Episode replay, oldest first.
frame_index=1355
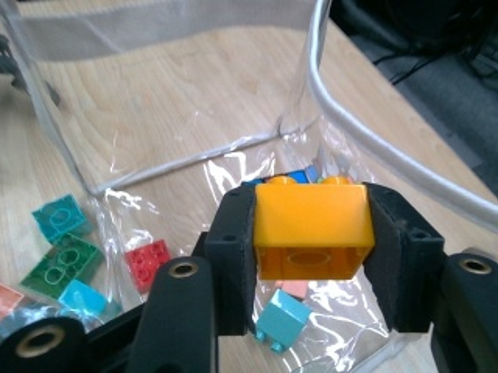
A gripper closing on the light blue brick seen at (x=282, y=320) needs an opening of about 1.3 inches.
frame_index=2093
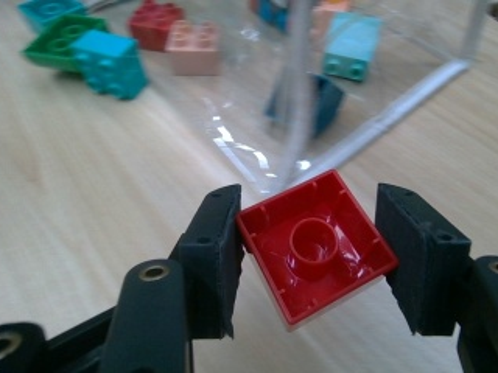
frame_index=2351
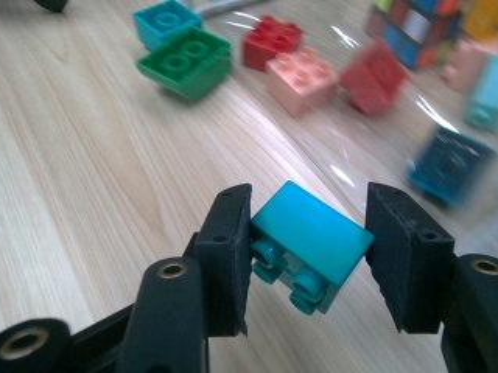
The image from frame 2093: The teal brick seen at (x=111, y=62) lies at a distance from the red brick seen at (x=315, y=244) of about 6.7 inches.
